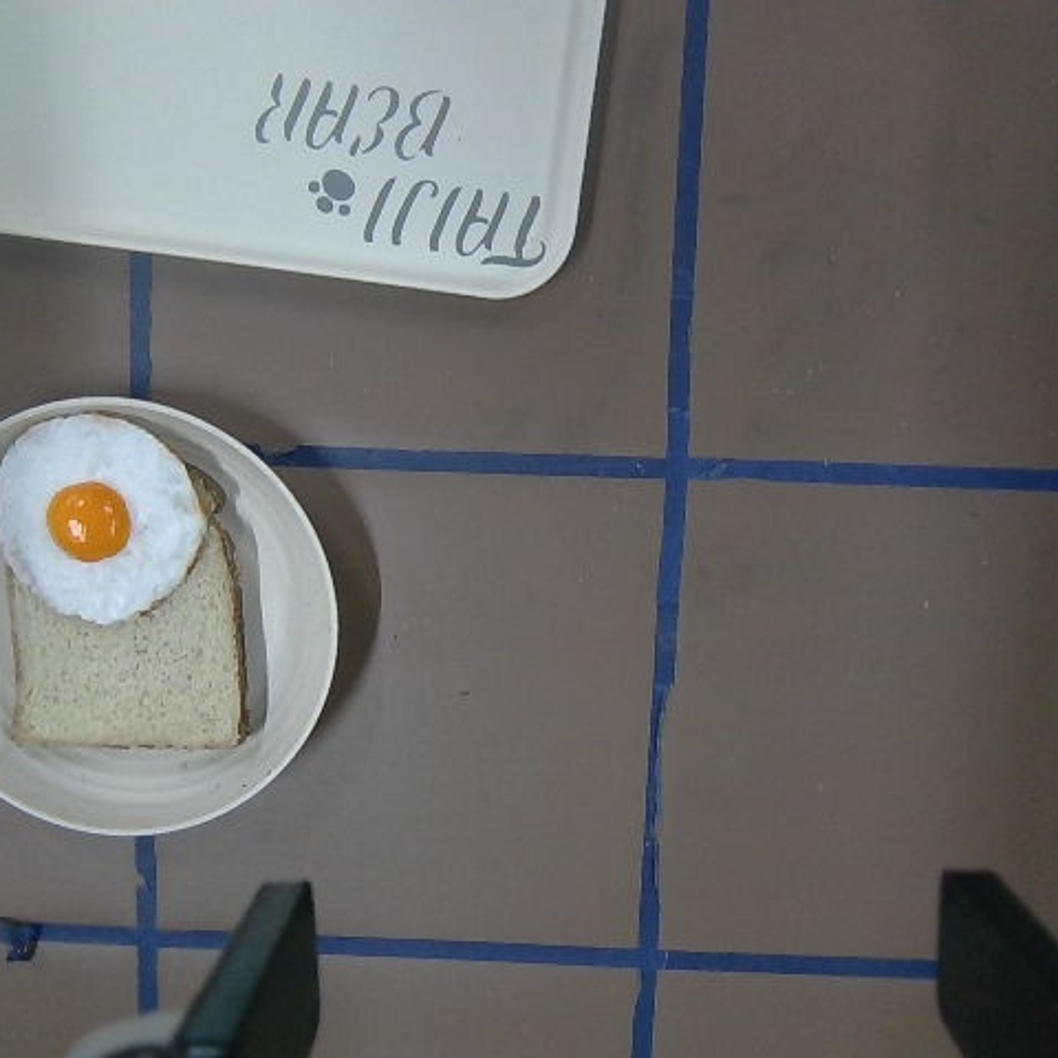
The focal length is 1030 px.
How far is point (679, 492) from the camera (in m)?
0.46
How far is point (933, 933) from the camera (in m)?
0.49
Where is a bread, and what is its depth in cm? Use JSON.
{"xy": [155, 677], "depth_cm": 46.3}
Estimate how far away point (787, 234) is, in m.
0.45
